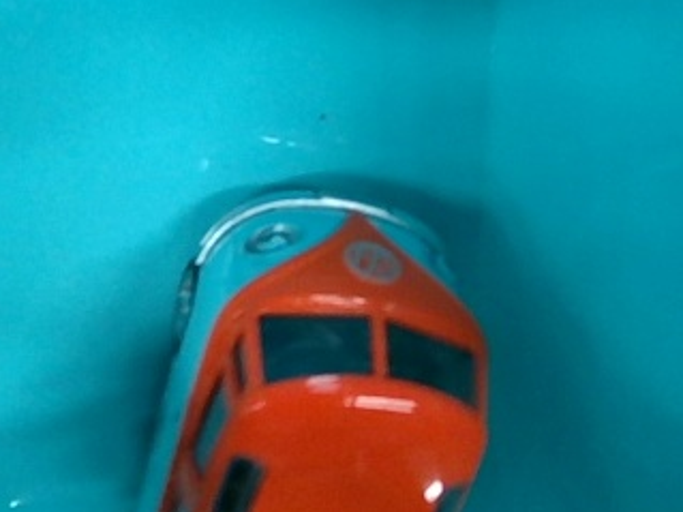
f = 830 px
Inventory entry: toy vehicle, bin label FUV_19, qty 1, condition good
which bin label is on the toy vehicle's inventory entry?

FUV_19

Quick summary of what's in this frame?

A close view from above of the front of a glossy toy vehicle with dark windows, sitting on a smooth turquoise surface.

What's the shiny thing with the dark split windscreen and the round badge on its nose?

It's a toy vehicle that looks like a van or bus.

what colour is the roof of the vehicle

The roof is orange-red.

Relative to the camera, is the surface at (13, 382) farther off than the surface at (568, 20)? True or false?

true

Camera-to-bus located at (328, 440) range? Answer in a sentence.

Along the camera's viewing axis, the bus located at (328, 440) is 4.7 inches out.

